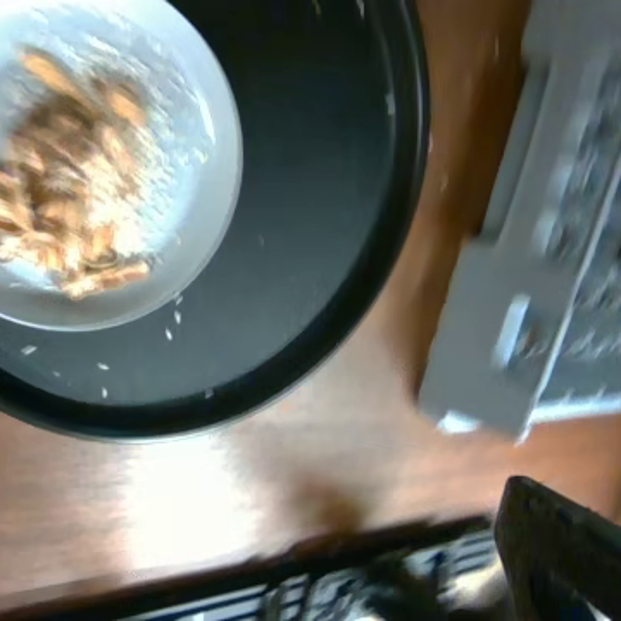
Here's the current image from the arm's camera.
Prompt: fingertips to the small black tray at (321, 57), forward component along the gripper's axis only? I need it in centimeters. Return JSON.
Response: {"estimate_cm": 32.7}

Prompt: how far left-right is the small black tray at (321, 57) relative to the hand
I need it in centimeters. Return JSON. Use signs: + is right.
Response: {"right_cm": 6.0}

